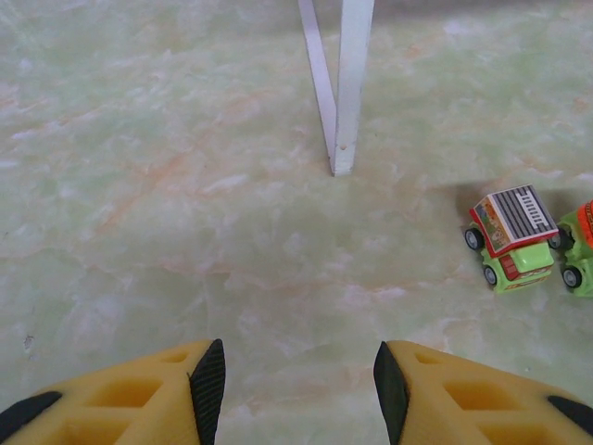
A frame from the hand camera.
**Sweeping across the image from its left edge, which of the shelf leg @ (344, 92) or the cars @ (510, 244) would the gripper draw level with first?**
the shelf leg

**Suppose the shelf leg @ (344, 92) and the cars @ (510, 244) swapped positions. From the camera's view, which side of the shelf leg @ (344, 92) would the cars @ (510, 244) sit on, left or right?**
left

**Which of the shelf leg @ (344, 92) or the cars @ (510, 244) would a wiper moving upward from the image's bottom border reach sooner?**
the cars

**If the items were listed from top to bottom as they appear in the image, would the shelf leg @ (344, 92) come before the cars @ (510, 244)?**
yes

